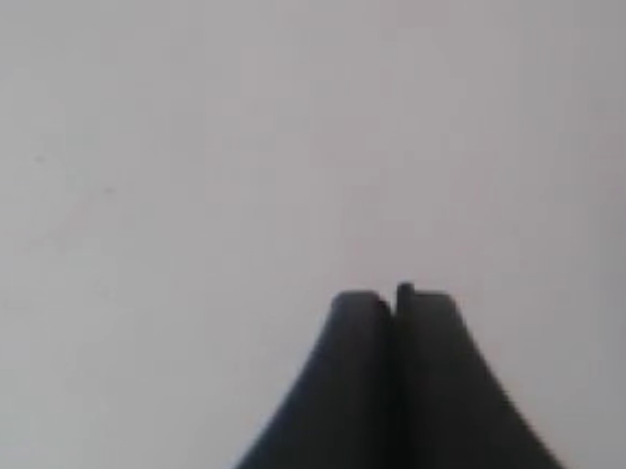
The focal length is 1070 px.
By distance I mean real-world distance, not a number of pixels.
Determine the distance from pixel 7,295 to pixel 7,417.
0.028m

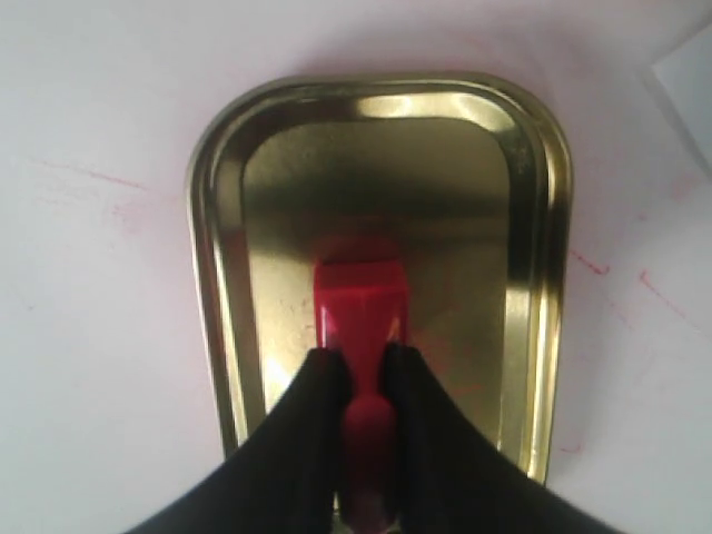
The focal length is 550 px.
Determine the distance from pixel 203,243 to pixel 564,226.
0.087m

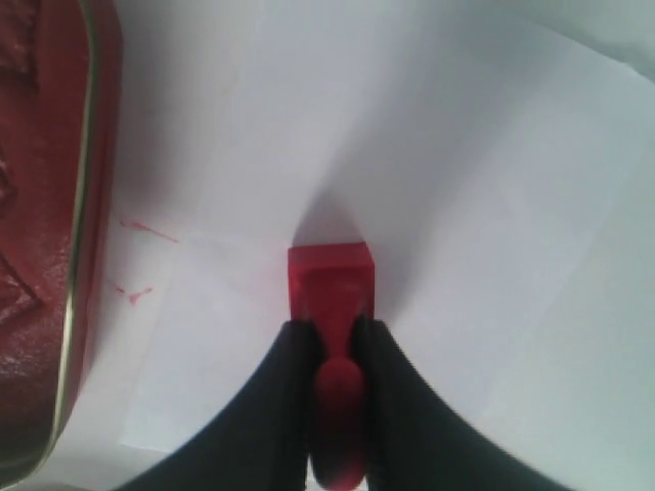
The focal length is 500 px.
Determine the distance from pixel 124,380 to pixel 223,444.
0.071m

